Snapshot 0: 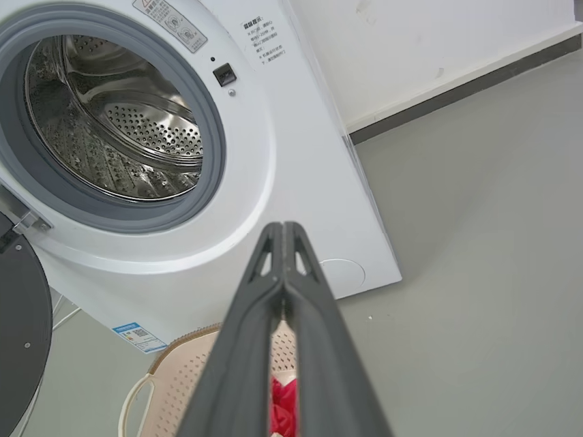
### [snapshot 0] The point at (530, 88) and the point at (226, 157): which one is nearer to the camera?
the point at (226, 157)

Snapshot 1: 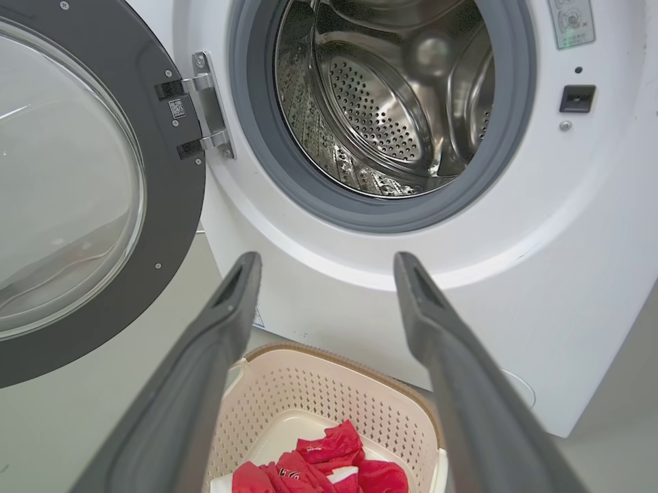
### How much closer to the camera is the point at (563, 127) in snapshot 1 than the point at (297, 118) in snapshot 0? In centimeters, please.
13.3 cm

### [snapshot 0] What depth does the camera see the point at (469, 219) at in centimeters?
around 70.6 cm

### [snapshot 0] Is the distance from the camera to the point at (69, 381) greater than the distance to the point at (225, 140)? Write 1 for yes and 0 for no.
1

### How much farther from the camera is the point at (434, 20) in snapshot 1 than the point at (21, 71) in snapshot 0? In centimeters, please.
17.0 cm

